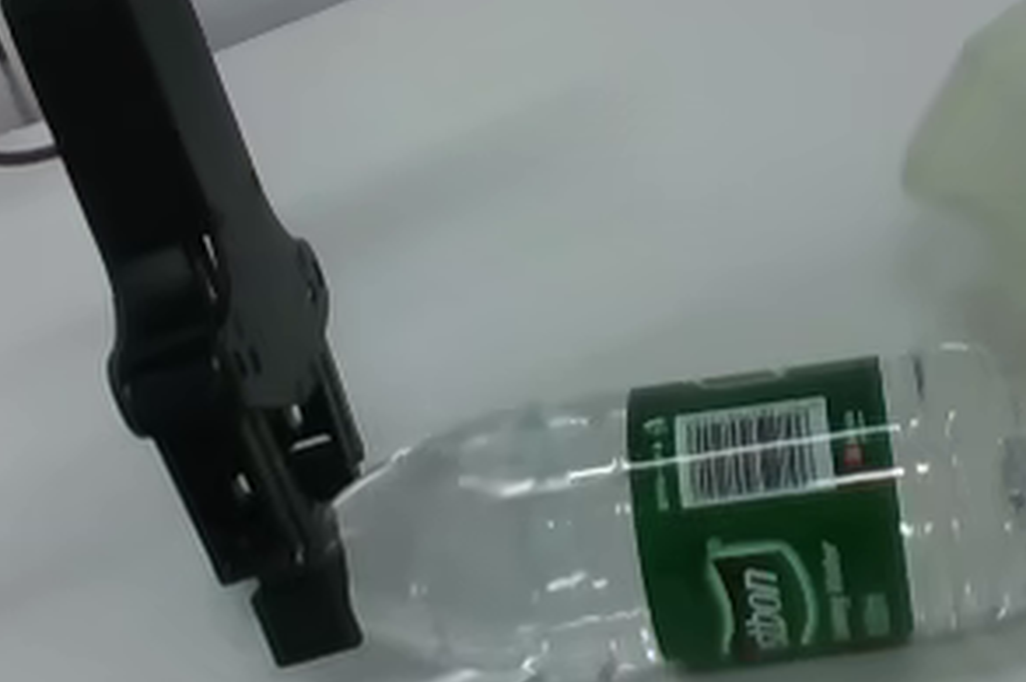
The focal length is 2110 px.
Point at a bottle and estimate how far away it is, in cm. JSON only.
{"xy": [817, 508], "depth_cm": 43.2}
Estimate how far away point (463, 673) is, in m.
0.489
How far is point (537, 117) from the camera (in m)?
0.733
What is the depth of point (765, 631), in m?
0.442
